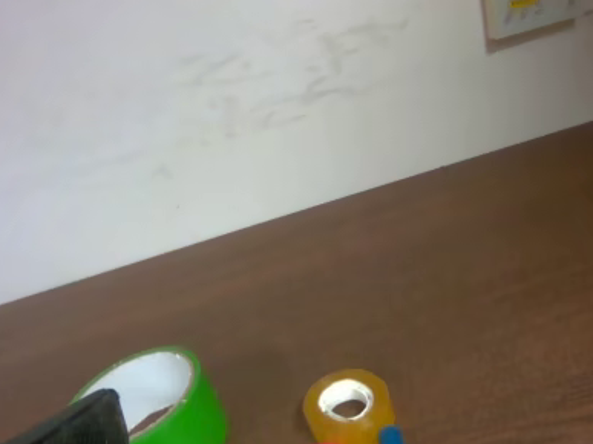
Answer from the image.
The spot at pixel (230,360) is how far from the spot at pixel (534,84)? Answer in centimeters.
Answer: Straight line: 49.7 centimeters.
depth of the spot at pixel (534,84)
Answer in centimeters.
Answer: Somewhere near 60.4 centimeters.
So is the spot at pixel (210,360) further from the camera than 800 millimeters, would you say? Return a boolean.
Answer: False
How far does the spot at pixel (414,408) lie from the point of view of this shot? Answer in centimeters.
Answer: Roughly 31.1 centimeters from the viewpoint.
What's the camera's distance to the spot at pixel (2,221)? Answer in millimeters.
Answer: Somewhere near 608 millimeters.
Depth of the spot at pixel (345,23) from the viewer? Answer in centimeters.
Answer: Roughly 55.3 centimeters.
